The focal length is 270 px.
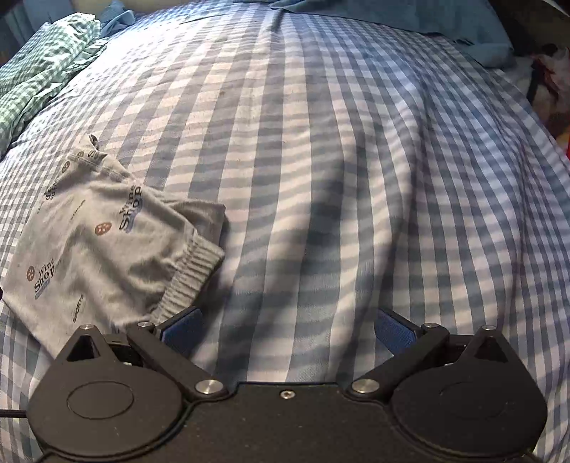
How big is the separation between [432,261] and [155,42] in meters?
0.761

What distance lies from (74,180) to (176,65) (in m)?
0.307

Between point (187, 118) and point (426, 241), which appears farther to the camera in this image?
point (187, 118)

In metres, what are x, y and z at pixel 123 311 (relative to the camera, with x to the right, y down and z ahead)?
(-0.122, 0.049, 0.165)

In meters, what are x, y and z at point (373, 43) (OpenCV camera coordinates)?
(0.182, -0.431, 0.425)

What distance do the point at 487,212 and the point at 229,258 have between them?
28.2 centimetres

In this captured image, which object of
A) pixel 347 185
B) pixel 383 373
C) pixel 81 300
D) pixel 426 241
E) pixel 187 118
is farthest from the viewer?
pixel 187 118

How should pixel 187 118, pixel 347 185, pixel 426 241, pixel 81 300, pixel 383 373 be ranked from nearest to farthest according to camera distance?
pixel 383 373 < pixel 81 300 < pixel 426 241 < pixel 347 185 < pixel 187 118

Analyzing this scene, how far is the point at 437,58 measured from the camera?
417 mm

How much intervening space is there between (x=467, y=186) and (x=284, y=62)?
34.1 cm

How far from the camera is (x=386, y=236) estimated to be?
0.205m

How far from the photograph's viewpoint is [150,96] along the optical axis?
1.116 ft

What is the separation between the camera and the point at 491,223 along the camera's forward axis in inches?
9.12

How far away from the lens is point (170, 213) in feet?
0.648

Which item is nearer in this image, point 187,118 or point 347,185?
point 347,185

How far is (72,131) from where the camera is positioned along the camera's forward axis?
0.324 m

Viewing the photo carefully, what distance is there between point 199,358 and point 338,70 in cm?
43.4

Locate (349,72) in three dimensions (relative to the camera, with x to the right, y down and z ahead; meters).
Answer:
(0.099, -0.279, 0.355)

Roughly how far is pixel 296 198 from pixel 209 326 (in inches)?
5.04

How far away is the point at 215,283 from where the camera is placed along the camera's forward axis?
0.668 feet

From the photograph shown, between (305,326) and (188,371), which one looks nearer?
(188,371)

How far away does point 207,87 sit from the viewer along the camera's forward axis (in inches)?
13.31

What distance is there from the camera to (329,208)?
23.1 centimetres
